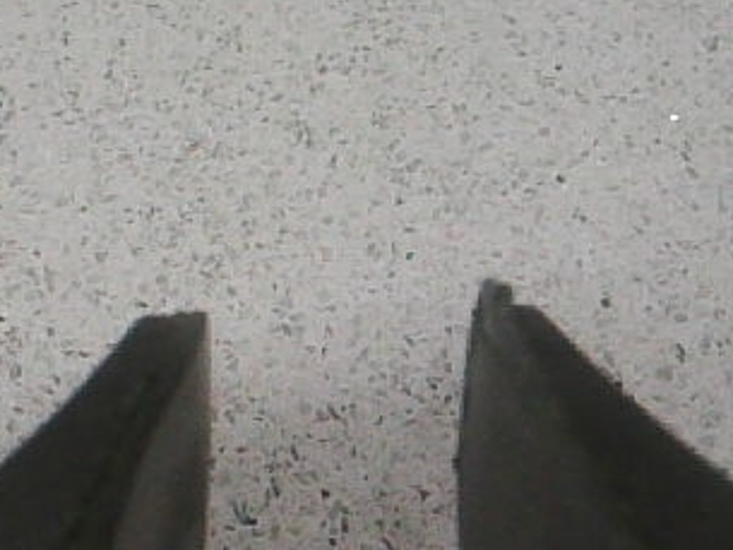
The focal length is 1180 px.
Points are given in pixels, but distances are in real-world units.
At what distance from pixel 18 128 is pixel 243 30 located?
0.213 ft

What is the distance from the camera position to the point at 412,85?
1.004ft

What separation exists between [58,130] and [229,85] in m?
0.046

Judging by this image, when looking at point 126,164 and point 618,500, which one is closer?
point 618,500

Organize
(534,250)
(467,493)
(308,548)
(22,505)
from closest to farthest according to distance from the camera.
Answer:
(22,505)
(467,493)
(308,548)
(534,250)

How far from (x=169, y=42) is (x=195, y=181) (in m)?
0.042

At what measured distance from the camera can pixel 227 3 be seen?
31.5 centimetres

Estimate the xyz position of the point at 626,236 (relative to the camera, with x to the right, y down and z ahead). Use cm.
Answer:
(6.3, -1.0, 29.2)

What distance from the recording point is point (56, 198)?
0.970ft

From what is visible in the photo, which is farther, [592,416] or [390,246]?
[390,246]

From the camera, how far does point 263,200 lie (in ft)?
0.969

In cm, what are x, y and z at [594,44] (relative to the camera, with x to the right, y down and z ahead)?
(6.1, -6.1, 31.0)

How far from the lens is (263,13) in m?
0.314

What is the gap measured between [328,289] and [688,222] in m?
0.090

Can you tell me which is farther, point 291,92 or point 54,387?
point 291,92

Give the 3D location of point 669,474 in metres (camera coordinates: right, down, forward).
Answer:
(0.021, 0.014, 0.087)

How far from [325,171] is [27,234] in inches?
2.98

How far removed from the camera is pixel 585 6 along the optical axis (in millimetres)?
314

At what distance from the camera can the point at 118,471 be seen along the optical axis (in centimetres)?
8.8

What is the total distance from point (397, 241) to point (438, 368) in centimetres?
3.3

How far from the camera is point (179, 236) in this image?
0.958 ft

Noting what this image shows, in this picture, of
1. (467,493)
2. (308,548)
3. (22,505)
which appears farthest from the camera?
(308,548)

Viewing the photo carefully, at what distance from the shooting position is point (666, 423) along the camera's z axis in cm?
27.4
